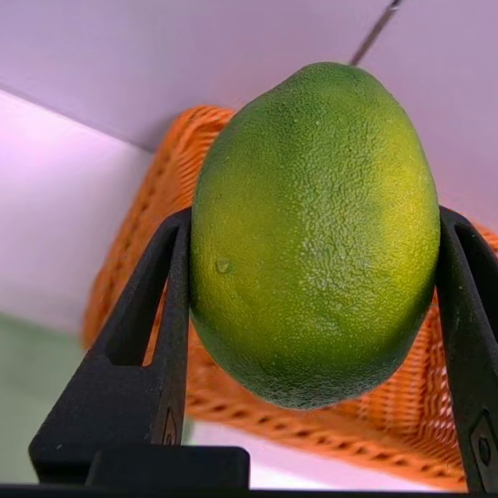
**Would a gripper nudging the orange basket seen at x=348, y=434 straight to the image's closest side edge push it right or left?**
Right

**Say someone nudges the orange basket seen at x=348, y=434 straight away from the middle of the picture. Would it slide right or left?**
Right

